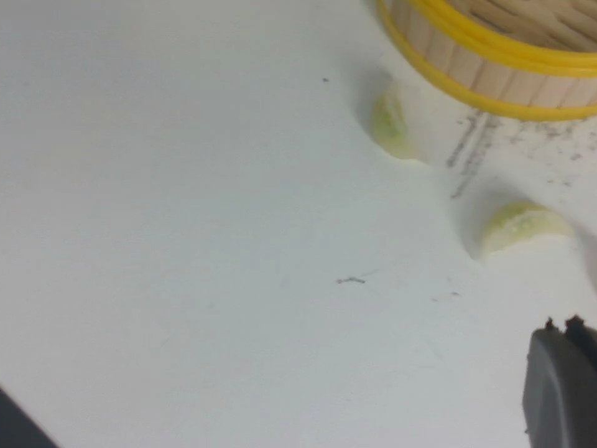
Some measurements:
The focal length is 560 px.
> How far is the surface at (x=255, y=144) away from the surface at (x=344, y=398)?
roughly 17.3 cm
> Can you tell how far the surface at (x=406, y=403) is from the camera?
Roughly 32.1 cm.
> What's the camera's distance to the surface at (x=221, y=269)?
Roughly 35.4 cm from the viewpoint.
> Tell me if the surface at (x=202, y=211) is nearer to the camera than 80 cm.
yes
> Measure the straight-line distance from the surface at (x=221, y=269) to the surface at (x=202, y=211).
Looks like 4.1 cm.
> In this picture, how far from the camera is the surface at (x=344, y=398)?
Looks like 32.5 cm.
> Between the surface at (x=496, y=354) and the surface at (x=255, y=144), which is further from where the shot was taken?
Looks like the surface at (x=255, y=144).
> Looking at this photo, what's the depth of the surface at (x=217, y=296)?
Estimated at 34.9 cm.
